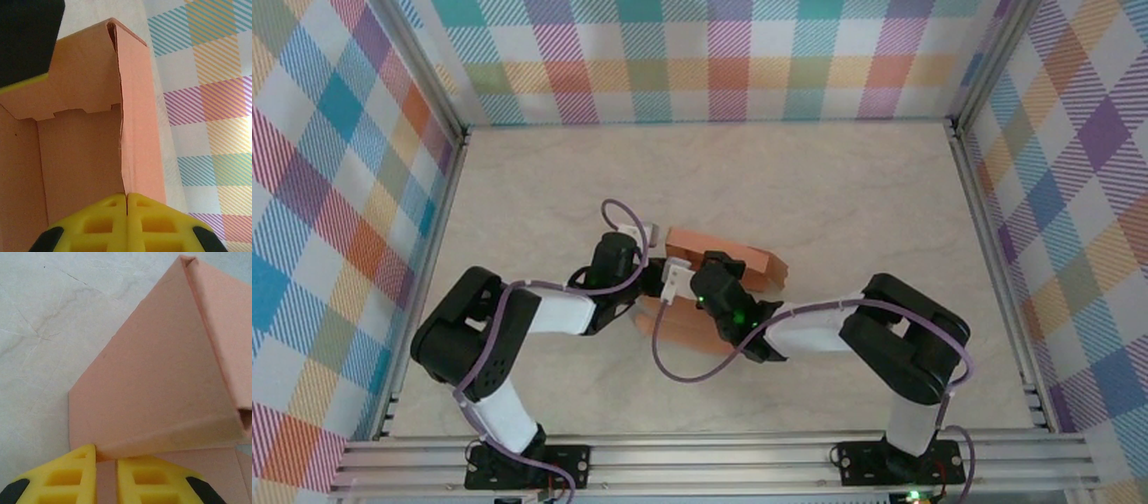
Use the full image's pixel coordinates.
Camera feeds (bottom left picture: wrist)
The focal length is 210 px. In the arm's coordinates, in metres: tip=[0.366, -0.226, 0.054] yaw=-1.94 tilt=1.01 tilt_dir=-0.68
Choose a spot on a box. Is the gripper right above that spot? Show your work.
Box: pixel (160, 383)
Going straight down, the gripper lands at: (107, 456)
Offset right in the image ≈ -0.011 m, after correcting for the viewing angle (in raw pixels, the point is right of the landing spot)
Offset up in the image ≈ 0.011 m
Image right, in the arm's axes = (cos(yaw), sin(yaw)) = (cos(-1.94), sin(-1.94)) = (-0.361, -0.933)
Image up, in the arm's axes = (-sin(yaw), cos(yaw)) = (0.933, -0.361)
Move = offset right × image right + offset up × image up = -0.011 × (-0.361, -0.933) + 0.011 × (0.933, -0.361) = (0.014, 0.006) m
Goal = tip + move = (0.366, -0.226) + (0.014, 0.006) = (0.380, -0.220) m
Length of the move = √(0.014² + 0.006²) = 0.015 m
Lined up (within 0.02 m)? 0.015 < 0.02, so yes
